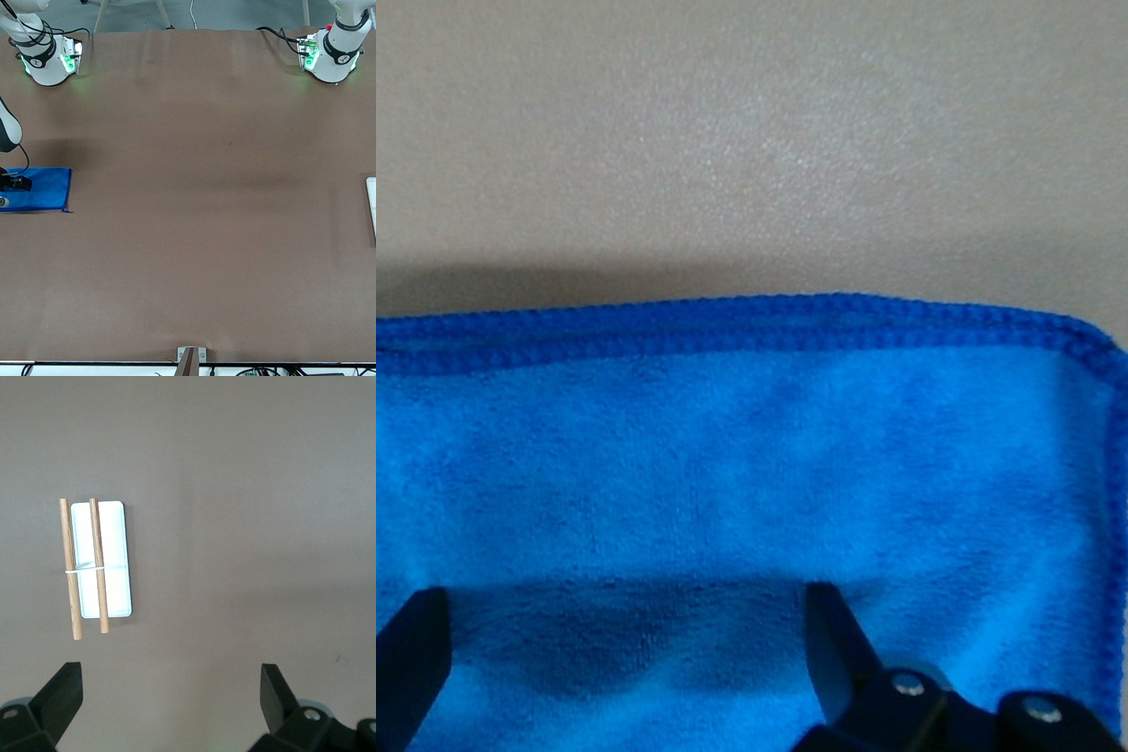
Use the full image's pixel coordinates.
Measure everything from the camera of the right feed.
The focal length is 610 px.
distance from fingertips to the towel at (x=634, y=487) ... 4cm
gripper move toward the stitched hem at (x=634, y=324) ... right: 0cm, up: 7cm, back: 2cm
